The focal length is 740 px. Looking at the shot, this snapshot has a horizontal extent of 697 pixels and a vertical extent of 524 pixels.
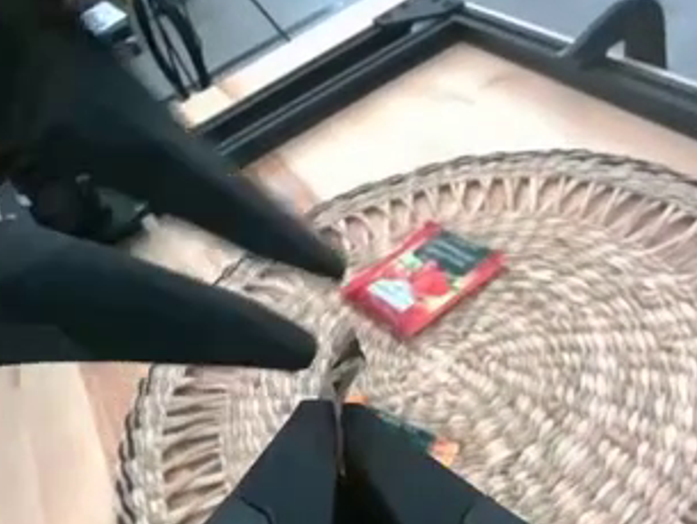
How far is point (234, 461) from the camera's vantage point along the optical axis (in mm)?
379

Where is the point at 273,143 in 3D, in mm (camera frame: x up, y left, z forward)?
(96, 63, 605)

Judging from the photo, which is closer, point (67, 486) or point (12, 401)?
point (67, 486)

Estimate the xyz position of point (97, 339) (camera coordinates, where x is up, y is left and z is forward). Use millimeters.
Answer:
(-15, 48, 136)

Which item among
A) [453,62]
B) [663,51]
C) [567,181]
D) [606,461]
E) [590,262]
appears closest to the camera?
[606,461]

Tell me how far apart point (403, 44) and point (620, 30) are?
17.3 centimetres

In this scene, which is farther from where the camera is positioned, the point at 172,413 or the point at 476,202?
the point at 476,202

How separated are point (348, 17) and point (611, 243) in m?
0.431

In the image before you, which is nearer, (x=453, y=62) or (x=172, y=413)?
(x=172, y=413)

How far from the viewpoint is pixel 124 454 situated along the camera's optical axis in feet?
1.319

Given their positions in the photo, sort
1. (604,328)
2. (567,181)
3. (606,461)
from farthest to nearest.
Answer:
(567,181) → (604,328) → (606,461)

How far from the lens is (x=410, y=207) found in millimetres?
495

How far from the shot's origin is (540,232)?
1.445ft

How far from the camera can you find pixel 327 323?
433mm

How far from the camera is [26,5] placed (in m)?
0.128

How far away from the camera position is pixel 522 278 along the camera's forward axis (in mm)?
417

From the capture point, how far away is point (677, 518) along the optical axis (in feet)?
0.981

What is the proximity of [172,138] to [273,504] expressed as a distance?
0.304ft

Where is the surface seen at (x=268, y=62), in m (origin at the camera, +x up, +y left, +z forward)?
(0.189, 0.079, 0.716)

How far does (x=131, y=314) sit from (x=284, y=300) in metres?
0.324

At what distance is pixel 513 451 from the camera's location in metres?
0.339

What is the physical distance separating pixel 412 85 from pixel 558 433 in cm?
35.1

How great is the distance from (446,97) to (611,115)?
0.125 m
